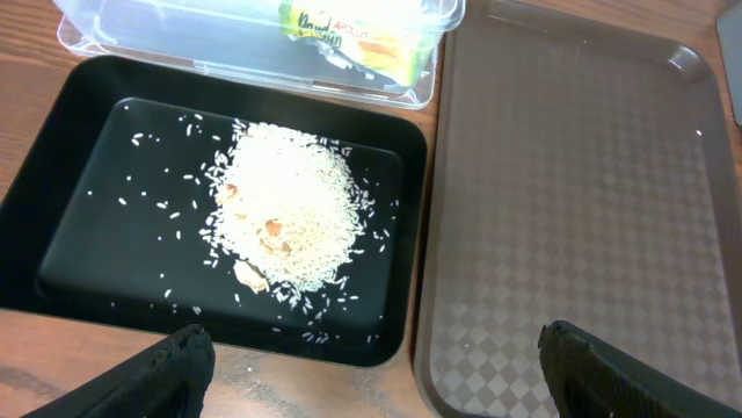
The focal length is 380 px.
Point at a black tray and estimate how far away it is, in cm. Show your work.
Location: (86, 256)
Edges: (17, 175), (415, 241)
Size in pixels = sqrt((415 - 17)**2 + (241 - 175)**2) = 403 px
True size ~ 27.1 cm
Depth = focal length * true size / size in pixels = 380 * 27.1 / 403 = 25.6 cm
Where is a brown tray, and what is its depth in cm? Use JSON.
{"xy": [586, 237], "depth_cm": 33.5}
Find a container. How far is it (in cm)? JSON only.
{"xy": [248, 41], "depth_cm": 30.6}
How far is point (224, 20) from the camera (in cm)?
28.8
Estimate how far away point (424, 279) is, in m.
0.296
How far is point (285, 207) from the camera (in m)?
0.299
